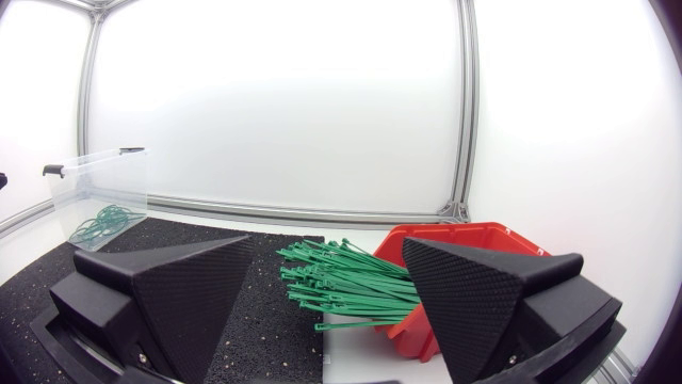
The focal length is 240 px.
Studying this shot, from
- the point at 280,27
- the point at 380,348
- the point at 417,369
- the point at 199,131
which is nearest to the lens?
the point at 417,369

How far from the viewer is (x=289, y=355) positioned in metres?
0.212

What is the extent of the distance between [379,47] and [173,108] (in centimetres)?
60.6

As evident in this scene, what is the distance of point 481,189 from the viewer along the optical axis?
0.540 meters

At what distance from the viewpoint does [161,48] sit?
53.4cm

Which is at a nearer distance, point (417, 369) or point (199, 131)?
point (417, 369)

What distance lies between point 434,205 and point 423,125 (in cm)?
23.0

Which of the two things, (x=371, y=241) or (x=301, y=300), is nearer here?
(x=301, y=300)

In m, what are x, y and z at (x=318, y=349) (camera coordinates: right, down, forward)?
(-0.015, 0.191, 0.225)

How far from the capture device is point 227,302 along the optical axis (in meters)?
0.076

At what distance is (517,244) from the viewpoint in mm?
261

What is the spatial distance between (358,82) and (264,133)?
0.900 feet

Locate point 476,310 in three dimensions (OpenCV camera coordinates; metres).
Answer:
(0.040, 0.036, 0.050)

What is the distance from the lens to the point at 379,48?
0.560 metres

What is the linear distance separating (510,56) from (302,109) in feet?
1.751

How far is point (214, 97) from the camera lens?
57.9 centimetres

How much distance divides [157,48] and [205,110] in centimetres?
30.5

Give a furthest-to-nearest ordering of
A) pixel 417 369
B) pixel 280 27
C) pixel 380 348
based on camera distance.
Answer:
pixel 280 27
pixel 380 348
pixel 417 369

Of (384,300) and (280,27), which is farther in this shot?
(280,27)

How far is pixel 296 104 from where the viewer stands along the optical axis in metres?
0.589

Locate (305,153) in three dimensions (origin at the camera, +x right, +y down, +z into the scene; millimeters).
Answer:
(-66, -69, 616)

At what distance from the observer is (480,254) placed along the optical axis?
0.061 meters

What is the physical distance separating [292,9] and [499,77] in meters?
0.559
